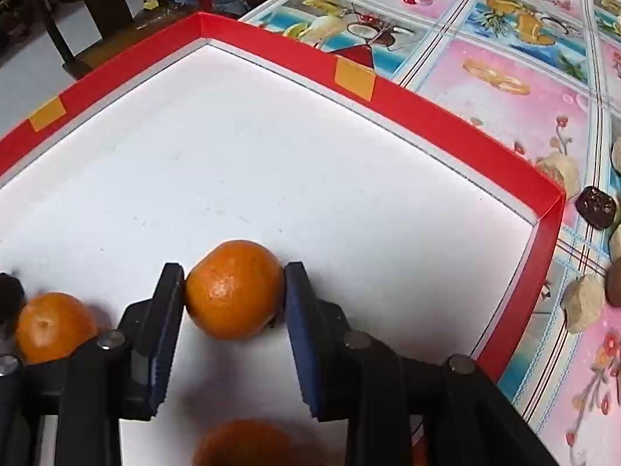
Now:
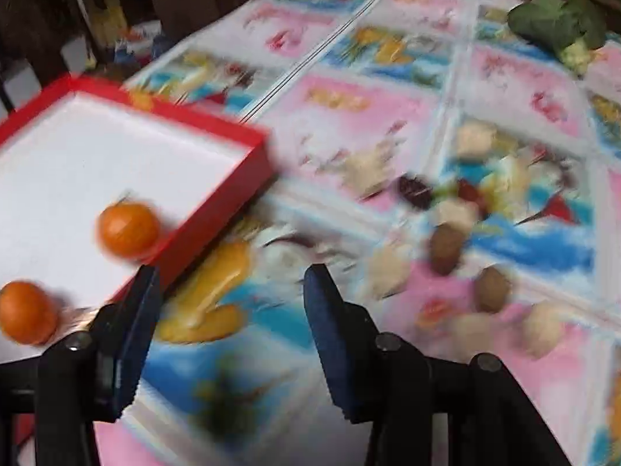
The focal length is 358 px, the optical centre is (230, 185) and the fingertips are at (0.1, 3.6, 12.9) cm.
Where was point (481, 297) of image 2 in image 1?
out of view
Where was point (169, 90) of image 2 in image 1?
[296, 35]
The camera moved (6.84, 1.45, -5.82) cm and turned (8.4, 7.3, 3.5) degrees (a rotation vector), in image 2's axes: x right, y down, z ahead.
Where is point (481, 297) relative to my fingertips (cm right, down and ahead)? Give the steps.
Same point in image 1: out of view, so can't triangulate
Estimated depth ≈ 13.1 cm
Right of the camera ≈ 11.8 cm
Down from the camera ≈ 5.3 cm
From the fingertips = (right, down, depth) − fingertips = (11.8, 5.3, 13.1) − (0.1, 3.6, 12.9) = (11.7, 1.7, 0.2) cm
Between the fingers? no
